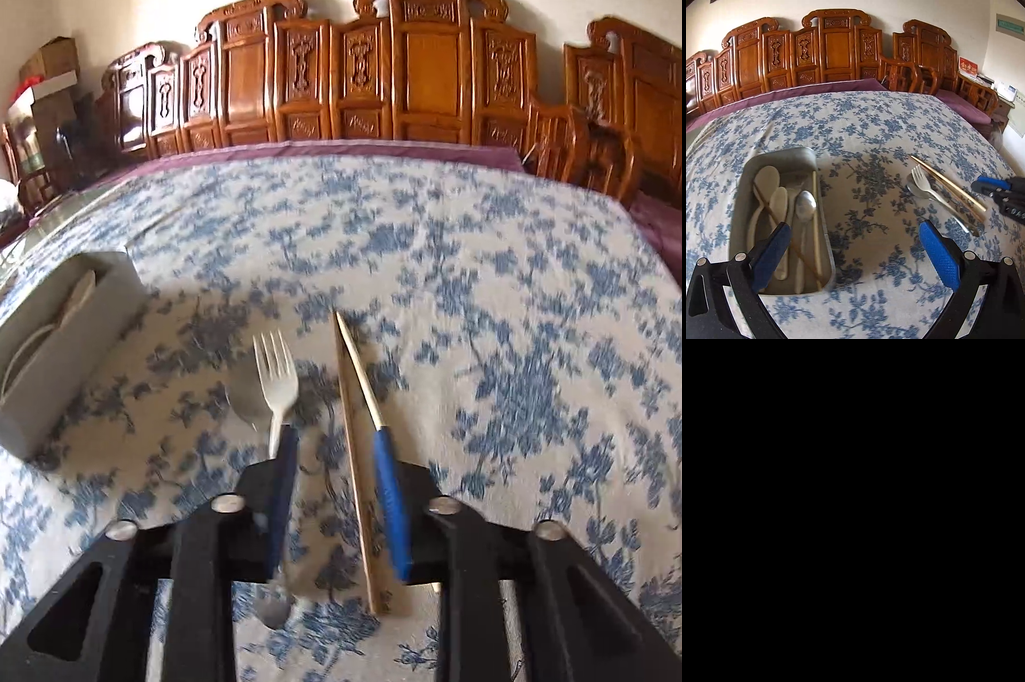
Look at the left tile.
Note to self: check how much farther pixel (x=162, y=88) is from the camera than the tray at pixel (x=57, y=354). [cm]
96.8 cm
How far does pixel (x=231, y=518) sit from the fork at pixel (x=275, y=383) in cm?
15.1 cm
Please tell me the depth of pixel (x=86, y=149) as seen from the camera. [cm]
132.8 cm
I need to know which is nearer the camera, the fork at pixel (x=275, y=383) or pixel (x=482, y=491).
pixel (x=482, y=491)
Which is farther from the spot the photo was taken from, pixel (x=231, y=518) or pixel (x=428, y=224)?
pixel (x=428, y=224)
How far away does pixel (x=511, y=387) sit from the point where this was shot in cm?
20.7 cm
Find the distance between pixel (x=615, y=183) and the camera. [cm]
53.7 cm
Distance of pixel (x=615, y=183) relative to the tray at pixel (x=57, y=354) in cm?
94.6 cm
